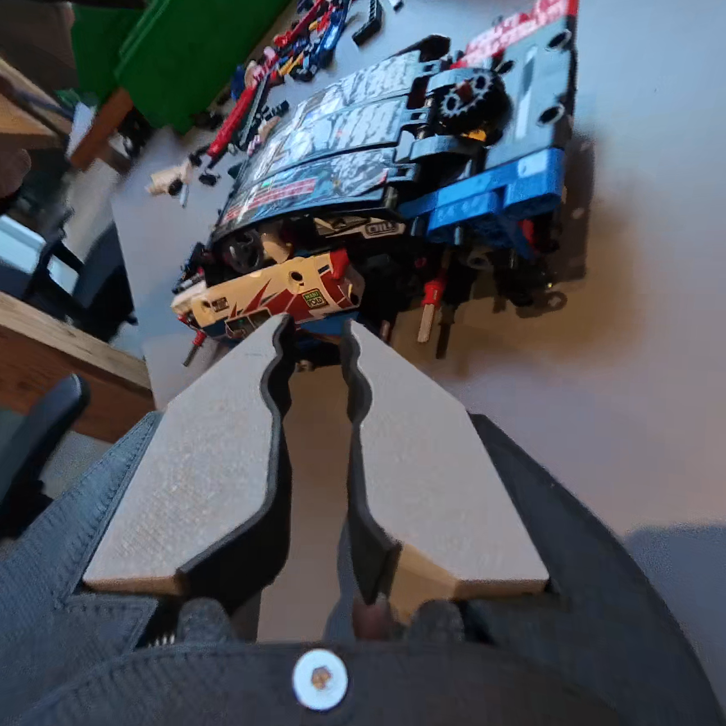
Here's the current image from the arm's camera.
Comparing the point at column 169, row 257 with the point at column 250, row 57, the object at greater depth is the point at column 250, row 57.
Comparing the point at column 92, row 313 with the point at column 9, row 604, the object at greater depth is the point at column 92, row 313.
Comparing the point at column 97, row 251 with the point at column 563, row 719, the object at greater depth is the point at column 97, row 251.
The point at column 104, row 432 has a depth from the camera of 41.8 inches.
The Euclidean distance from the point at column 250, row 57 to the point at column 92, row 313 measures 41.3 inches.
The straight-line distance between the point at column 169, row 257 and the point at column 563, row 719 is 17.8 inches.
